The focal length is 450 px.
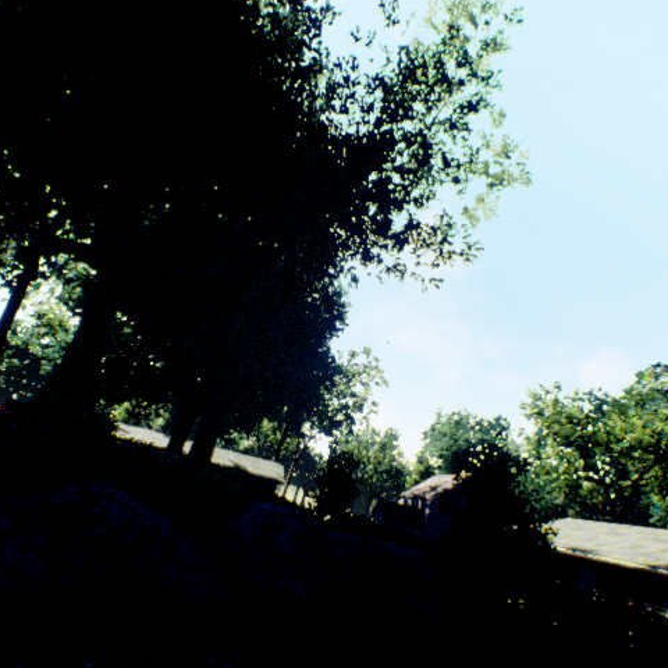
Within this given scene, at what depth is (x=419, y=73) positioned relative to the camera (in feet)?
61.5

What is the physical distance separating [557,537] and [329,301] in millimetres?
22845

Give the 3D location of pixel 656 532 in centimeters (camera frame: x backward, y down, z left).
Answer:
(-2440, 1110, -1784)

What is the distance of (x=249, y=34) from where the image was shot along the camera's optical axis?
18182 mm

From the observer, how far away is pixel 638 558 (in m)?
19.4

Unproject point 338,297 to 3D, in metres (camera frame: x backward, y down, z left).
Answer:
(-38.12, -2.98, -0.33)

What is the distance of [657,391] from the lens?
254 ft

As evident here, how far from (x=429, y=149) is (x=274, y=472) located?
40998 millimetres

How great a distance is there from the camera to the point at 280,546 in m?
11.3

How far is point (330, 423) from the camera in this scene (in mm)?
63074

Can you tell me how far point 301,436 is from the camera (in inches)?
2386

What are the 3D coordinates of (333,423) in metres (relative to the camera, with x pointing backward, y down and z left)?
(-62.96, 13.05, 0.23)

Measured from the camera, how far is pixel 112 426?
653 inches

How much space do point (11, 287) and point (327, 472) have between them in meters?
26.8

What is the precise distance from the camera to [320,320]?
37822 millimetres
